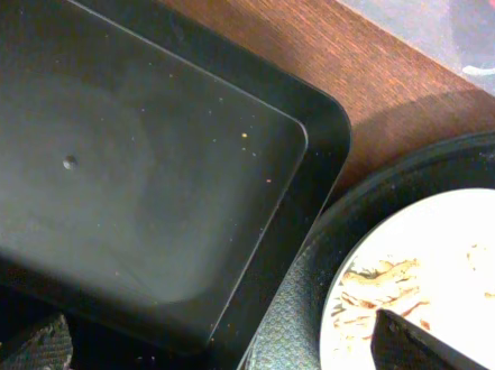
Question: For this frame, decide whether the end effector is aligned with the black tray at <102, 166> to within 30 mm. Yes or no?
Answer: No

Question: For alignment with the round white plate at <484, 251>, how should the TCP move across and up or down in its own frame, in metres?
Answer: Right 0.18 m, then down 0.07 m

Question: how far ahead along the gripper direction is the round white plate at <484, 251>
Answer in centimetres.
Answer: ~13 cm

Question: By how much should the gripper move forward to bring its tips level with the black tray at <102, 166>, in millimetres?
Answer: ~133 mm

